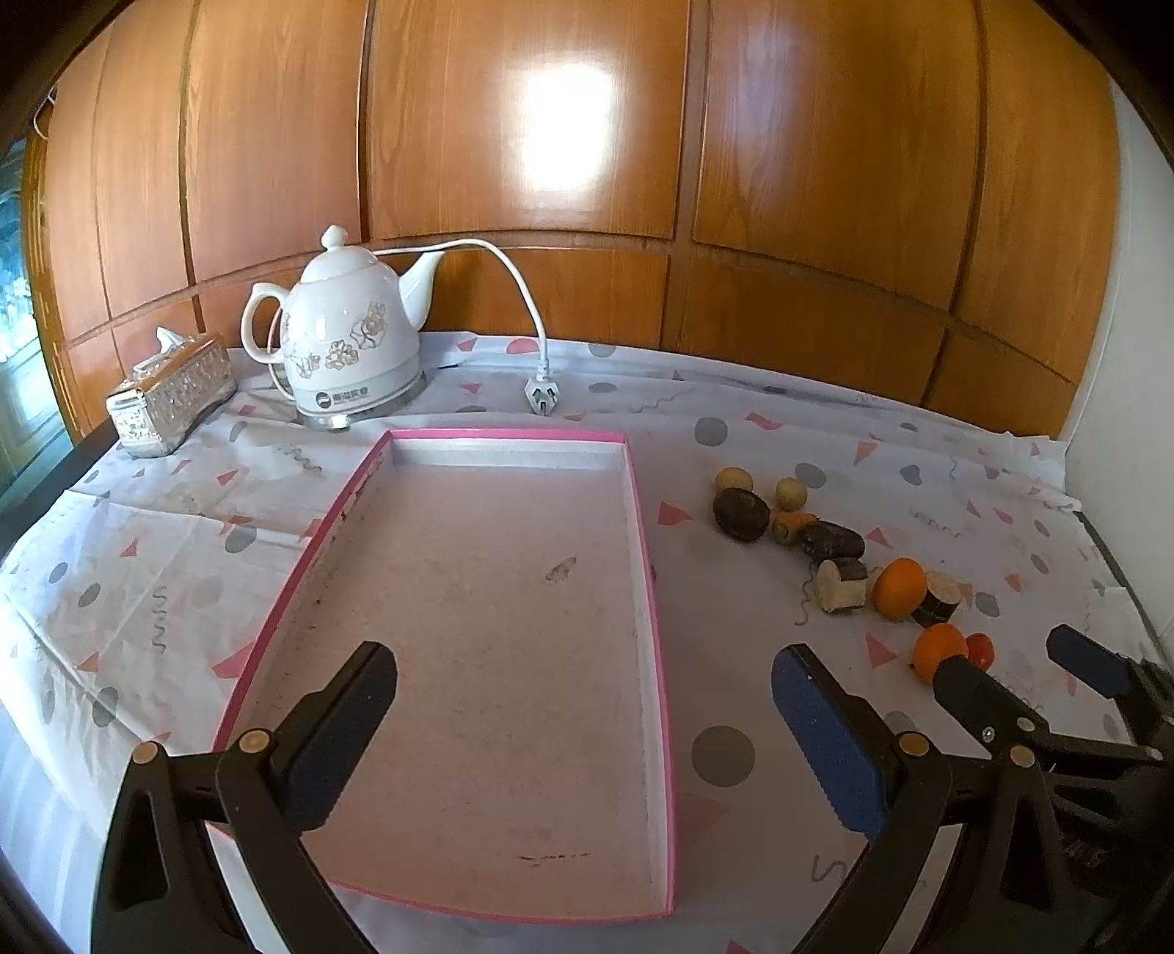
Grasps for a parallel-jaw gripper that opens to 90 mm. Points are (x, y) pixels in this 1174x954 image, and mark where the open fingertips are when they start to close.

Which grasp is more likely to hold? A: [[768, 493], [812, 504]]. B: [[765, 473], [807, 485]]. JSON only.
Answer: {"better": "A", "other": "misses"}

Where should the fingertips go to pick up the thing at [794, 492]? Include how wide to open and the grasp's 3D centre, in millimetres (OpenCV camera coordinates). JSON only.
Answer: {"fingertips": [[763, 484], [816, 511]], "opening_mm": 48, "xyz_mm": [164, -10, 330]}

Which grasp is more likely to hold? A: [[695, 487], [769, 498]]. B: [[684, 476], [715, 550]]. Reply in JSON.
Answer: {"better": "A", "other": "slips"}

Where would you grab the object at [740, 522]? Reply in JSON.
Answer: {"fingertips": [[709, 476], [753, 547]]}

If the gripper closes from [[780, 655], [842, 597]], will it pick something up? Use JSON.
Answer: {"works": false, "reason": "finger_hits_object"}

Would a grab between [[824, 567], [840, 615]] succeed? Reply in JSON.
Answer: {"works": true}

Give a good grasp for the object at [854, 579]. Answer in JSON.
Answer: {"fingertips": [[802, 589], [868, 589]]}

